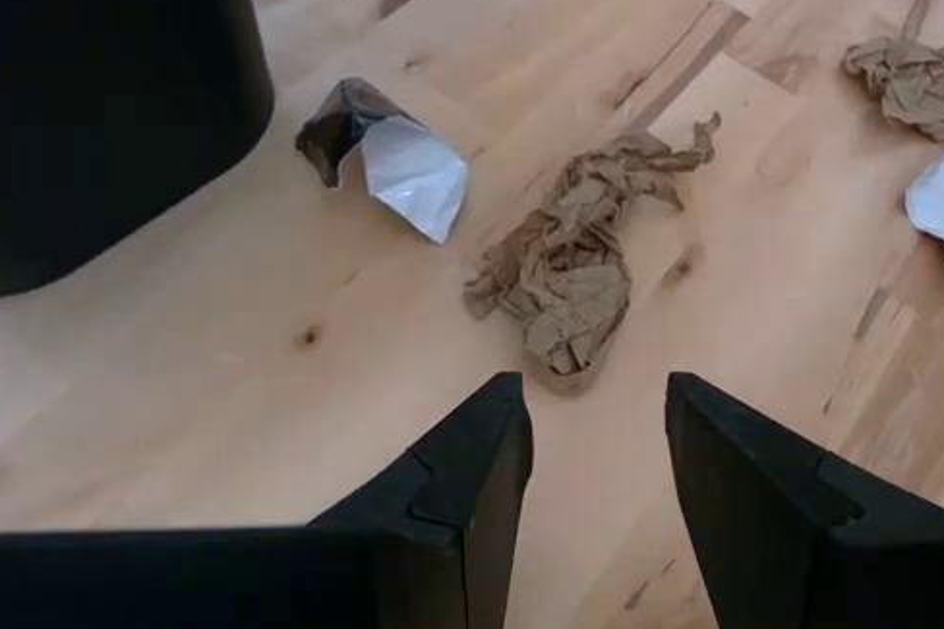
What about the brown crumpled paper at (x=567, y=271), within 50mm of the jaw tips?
No.
